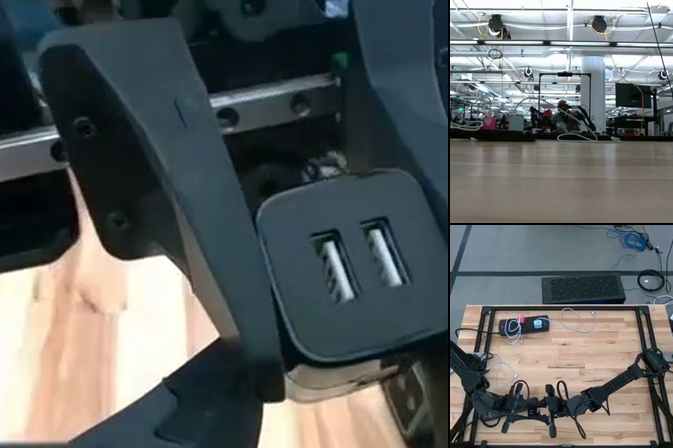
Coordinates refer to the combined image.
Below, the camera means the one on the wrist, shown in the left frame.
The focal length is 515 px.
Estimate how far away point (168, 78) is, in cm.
9.2
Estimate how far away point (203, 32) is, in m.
0.114
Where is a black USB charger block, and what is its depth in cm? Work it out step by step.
Location: (359, 283)
Opposite edges: (335, 178), (388, 352)
Apparent size = √((388 − 335)² + (352 − 178)²) = 182 px
Physical size ≈ 3.0 cm
Depth = focal length × physical size ÷ apparent size = 515 × 3.0 ÷ 182 = 8.5 cm
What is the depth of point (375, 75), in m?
0.102
